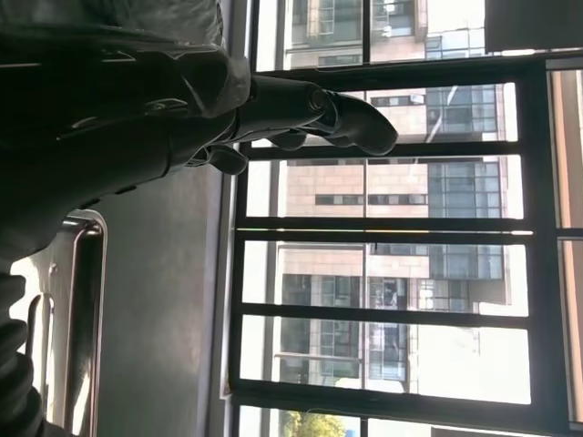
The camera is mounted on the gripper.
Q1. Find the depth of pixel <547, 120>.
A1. Roughly 2.674 m.

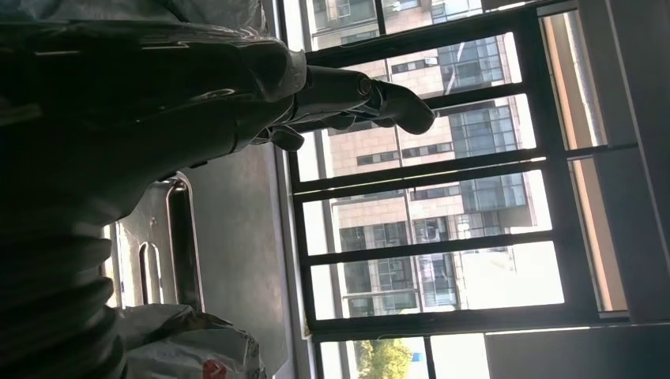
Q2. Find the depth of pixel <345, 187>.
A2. Roughly 3.055 m.

